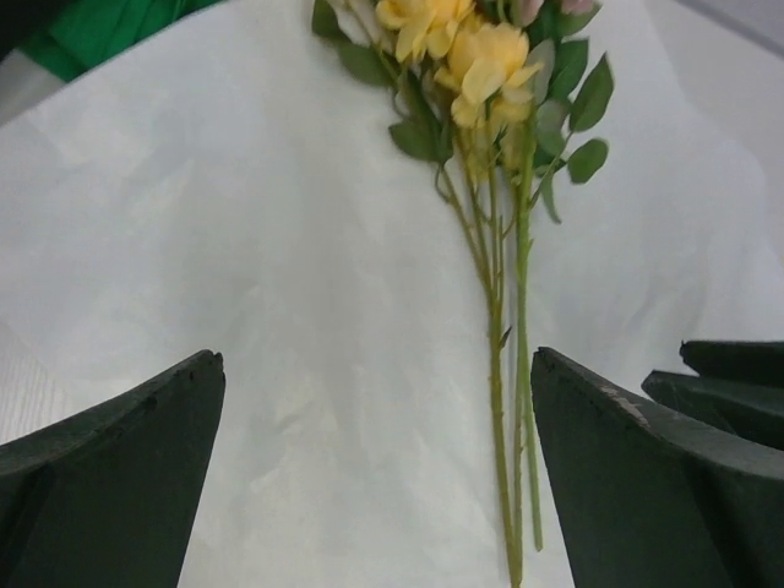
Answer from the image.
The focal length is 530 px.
- Is it necessary for the bouquet at (475, 61) to move right to become aligned with the motionless gripper? True or false?
- False.
- If the camera-carrying gripper advances 9 cm, do the fingertips stop short of the point even with the bouquet at (475, 61)? True or false?
- True.
